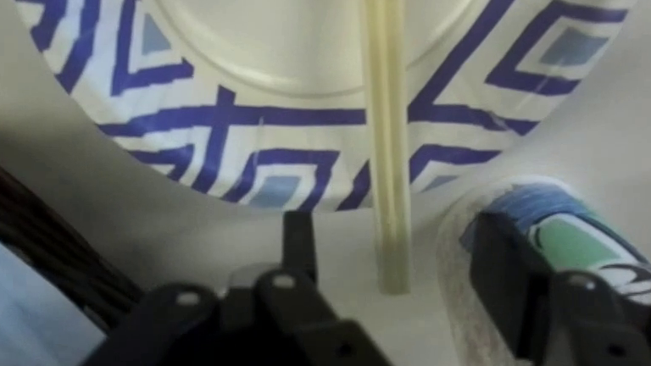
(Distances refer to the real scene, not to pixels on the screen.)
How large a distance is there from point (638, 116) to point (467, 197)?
0.207 feet

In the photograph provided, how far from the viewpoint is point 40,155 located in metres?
0.20

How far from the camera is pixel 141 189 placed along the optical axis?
0.21m

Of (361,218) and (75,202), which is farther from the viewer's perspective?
(361,218)

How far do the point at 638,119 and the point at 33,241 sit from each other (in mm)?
206

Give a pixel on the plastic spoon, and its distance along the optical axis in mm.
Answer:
(386, 57), 169 mm

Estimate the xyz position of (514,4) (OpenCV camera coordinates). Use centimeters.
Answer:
(5.2, -4.9, 17.7)

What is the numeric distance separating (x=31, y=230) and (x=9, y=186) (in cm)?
1.6

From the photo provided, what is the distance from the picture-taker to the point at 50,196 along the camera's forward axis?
0.685ft

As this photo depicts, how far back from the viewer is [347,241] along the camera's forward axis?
24.0cm

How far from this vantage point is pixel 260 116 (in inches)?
7.29

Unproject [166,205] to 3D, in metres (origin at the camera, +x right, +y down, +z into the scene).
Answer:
(-0.057, 0.008, 0.218)

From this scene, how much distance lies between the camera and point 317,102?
194 mm

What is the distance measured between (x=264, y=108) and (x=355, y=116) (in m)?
0.03

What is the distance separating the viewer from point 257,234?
23.1 cm

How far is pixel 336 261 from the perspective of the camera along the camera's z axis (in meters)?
0.25

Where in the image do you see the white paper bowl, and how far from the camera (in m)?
[258, 30], 0.182 m

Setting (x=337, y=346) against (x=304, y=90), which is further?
(x=304, y=90)

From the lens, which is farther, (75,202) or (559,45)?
(75,202)

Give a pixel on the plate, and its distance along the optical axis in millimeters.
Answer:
(280, 186), 176 millimeters
